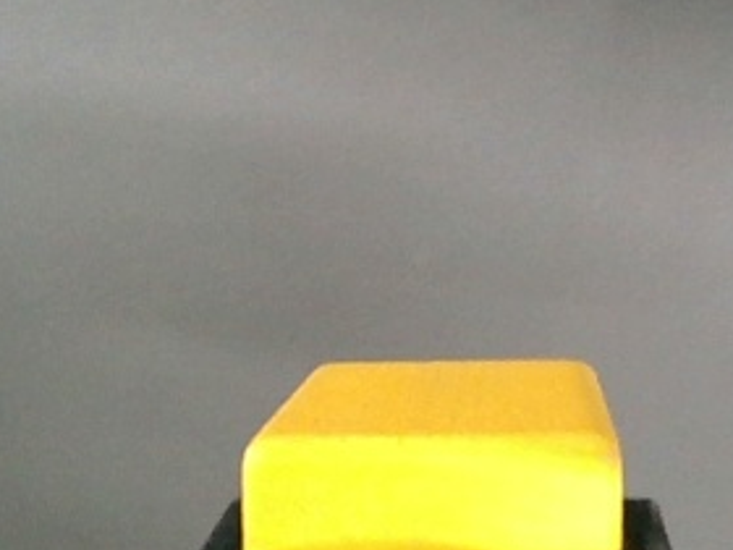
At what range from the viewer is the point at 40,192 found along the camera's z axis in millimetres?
500

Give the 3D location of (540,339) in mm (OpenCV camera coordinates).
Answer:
(80, 29, 459)

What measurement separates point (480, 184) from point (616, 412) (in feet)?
0.400

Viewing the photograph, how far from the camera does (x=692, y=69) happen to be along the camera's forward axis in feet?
1.356

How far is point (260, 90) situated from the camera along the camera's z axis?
0.461m

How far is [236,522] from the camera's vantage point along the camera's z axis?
15.5 centimetres

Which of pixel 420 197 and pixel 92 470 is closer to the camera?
pixel 420 197

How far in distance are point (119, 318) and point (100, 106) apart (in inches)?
4.01

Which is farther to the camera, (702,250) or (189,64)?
(189,64)

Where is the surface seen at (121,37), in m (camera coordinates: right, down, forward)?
(-0.110, -0.108, 0.471)

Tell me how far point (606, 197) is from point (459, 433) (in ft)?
1.052

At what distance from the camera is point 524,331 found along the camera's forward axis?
0.460m

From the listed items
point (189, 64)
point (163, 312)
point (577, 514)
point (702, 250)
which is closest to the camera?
point (577, 514)

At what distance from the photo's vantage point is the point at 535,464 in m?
0.129

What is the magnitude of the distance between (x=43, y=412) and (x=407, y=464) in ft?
1.421

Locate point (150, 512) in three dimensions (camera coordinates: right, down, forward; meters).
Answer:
(-0.106, 0.117, 0.530)

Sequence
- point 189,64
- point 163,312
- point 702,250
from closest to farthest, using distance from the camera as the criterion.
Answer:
point 702,250 → point 189,64 → point 163,312

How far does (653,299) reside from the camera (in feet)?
1.452

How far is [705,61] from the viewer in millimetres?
411

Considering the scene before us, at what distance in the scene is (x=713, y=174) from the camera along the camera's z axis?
0.422 m

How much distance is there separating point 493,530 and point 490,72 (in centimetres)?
32.9

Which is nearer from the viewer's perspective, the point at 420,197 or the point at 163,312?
the point at 420,197

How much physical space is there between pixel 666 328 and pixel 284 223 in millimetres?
180
